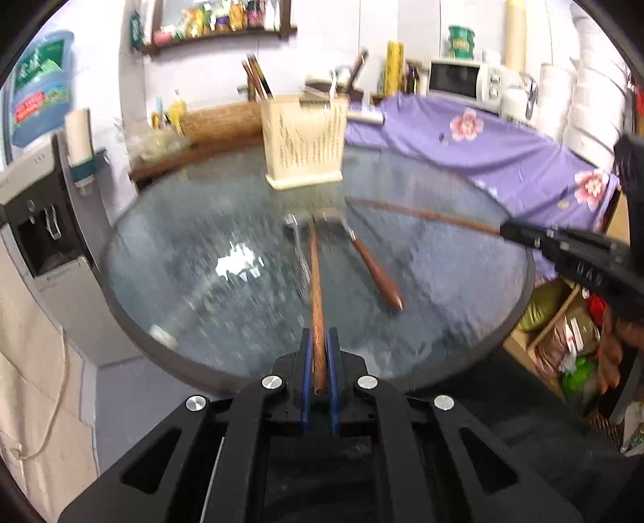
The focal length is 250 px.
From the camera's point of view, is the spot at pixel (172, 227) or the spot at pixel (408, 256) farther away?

spot at pixel (172, 227)

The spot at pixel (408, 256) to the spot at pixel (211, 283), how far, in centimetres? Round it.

21

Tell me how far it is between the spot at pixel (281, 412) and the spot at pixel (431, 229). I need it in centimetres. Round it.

31

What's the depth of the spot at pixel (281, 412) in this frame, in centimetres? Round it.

7

